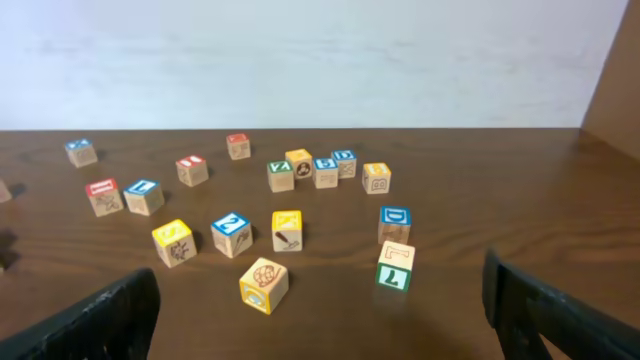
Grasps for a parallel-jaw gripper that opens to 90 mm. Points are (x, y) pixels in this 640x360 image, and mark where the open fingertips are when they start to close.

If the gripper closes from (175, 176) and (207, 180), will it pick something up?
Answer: Yes

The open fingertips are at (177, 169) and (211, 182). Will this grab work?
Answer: Yes

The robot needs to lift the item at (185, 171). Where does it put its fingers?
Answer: [[172, 177], [213, 175]]

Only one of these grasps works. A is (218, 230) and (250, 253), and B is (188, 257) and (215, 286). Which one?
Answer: A

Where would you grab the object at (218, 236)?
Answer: [[208, 232], [263, 247]]

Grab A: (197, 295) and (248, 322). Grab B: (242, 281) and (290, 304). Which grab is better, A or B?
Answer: B

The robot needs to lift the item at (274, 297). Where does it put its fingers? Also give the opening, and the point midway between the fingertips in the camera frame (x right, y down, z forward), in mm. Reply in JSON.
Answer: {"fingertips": [[215, 301], [313, 282]], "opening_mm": 87, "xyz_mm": [-46, 101, 290]}

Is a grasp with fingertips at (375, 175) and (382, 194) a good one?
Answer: Yes

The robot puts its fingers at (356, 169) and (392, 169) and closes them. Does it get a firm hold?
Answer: No

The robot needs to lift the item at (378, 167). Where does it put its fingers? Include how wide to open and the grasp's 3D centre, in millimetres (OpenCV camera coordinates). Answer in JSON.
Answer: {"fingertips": [[355, 185], [393, 183]], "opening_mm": 53, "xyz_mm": [79, 8, 444]}

